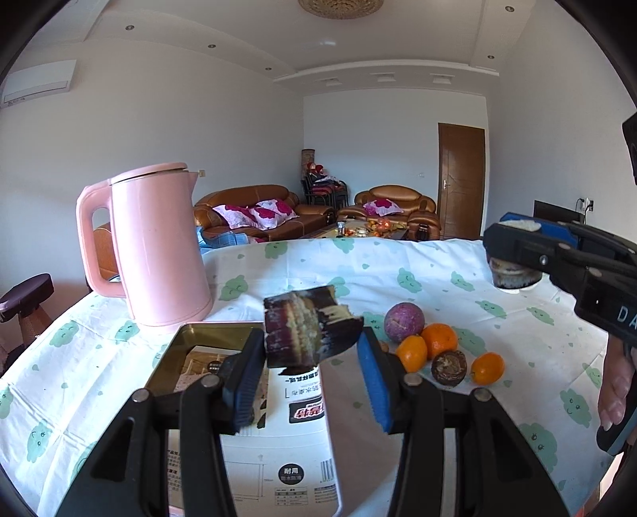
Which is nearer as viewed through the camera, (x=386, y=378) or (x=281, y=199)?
(x=386, y=378)

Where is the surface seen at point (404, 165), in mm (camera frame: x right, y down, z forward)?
(1629, -1873, 3761)

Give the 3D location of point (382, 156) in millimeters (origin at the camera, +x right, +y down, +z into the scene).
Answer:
(1257, -2064, 3862)

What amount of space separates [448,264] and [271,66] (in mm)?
3939

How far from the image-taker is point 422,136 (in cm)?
344.3

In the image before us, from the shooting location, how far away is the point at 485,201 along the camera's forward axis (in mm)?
3350

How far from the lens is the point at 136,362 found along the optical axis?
231 mm

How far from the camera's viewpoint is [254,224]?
2.46m

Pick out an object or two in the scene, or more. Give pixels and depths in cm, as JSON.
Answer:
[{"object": "tray", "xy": [207, 342], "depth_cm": 25.9}, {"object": "bench", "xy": [438, 271], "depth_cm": 45.0}, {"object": "fruits", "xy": [434, 350], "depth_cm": 23.1}, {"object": "kettle", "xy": [159, 247], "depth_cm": 27.1}]

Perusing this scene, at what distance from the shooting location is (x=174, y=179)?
262 mm

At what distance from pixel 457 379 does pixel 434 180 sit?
4.32 metres

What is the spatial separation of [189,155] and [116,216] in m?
2.69

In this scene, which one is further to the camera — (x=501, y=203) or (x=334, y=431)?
(x=501, y=203)

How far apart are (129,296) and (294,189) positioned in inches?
170.03

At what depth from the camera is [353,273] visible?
1.474 ft

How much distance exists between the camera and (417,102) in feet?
10.60

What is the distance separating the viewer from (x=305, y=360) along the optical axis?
0.11 metres

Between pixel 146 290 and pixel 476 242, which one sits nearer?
pixel 146 290
